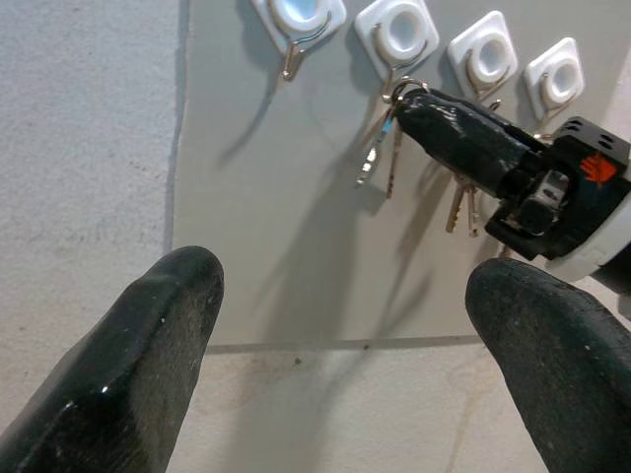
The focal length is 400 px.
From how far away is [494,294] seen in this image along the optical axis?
9.1cm

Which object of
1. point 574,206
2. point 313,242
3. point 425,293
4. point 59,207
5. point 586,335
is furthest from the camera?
point 425,293

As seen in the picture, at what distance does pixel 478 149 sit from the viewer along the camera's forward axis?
0.19 m

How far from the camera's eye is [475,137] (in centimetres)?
19.4

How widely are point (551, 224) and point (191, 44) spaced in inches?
7.28

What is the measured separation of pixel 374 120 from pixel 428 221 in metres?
0.08

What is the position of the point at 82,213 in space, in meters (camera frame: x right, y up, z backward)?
(-0.125, 0.013, -0.209)

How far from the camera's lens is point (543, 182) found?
0.17 metres

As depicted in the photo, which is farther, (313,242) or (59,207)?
(313,242)

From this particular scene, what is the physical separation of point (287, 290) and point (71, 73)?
16.5 centimetres

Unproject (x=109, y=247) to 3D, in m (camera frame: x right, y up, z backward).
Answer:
(-0.116, -0.006, -0.220)

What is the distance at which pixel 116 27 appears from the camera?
0.19 metres

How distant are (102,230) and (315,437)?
22.3cm

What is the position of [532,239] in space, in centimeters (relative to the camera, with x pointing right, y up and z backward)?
(9.5, -0.1, -17.8)

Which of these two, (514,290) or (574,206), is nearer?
(514,290)

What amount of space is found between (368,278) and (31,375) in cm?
21.2

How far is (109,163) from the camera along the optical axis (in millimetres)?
206

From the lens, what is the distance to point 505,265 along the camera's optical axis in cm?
9.2

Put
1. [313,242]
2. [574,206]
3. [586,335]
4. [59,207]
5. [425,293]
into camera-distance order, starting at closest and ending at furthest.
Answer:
[586,335], [574,206], [59,207], [313,242], [425,293]

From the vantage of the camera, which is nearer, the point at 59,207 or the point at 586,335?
the point at 586,335

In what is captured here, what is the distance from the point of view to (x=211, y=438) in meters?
0.28

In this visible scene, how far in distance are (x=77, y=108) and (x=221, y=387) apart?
190 millimetres

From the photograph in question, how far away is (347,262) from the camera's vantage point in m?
0.27
